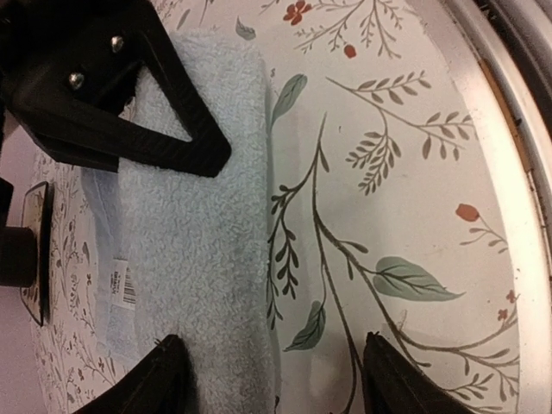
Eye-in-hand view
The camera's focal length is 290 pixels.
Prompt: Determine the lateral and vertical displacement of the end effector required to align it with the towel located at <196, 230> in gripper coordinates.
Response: 29 mm left / 33 mm up.

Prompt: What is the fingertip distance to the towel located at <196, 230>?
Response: 52 mm.

